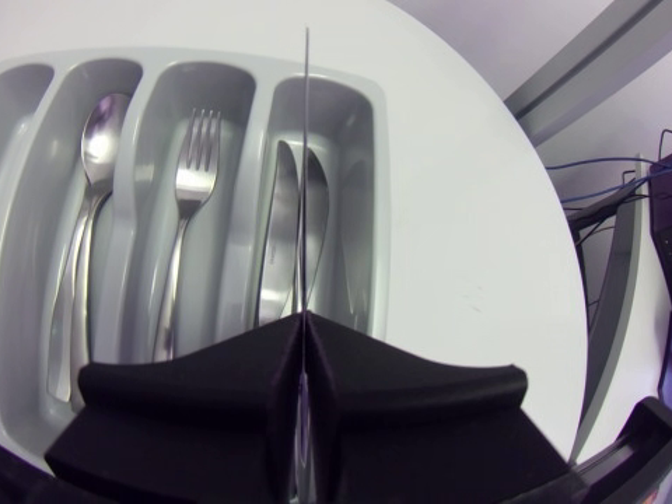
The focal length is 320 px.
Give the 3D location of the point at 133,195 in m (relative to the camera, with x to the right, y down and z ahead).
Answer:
(-0.100, -0.028, 0.134)

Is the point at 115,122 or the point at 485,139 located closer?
the point at 115,122

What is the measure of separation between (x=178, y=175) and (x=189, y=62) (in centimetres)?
6.7

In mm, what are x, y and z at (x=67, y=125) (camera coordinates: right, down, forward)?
(-157, -74, 127)

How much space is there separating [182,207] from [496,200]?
249 mm

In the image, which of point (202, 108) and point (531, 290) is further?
point (531, 290)

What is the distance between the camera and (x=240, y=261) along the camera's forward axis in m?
0.155

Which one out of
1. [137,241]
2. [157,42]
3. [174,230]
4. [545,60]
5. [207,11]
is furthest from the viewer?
[545,60]

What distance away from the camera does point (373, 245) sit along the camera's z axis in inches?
5.86

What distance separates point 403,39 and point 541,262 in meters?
0.263

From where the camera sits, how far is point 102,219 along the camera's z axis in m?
0.156

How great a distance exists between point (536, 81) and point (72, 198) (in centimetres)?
45.6

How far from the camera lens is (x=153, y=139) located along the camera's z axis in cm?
14.4

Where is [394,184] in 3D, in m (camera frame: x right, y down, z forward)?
(0.043, -0.049, 0.226)

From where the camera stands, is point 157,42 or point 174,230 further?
point 157,42

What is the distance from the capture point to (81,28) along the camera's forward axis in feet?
0.569

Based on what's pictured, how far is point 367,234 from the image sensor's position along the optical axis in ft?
0.509

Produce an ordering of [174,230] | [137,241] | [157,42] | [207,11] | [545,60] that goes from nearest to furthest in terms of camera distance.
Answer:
[137,241] < [174,230] < [157,42] < [207,11] < [545,60]

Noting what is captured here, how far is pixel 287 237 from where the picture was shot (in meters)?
0.175

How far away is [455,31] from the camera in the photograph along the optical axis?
42.3 centimetres

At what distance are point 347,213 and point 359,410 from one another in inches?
5.95

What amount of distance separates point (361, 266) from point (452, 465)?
0.123 metres

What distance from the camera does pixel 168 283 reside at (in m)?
0.157
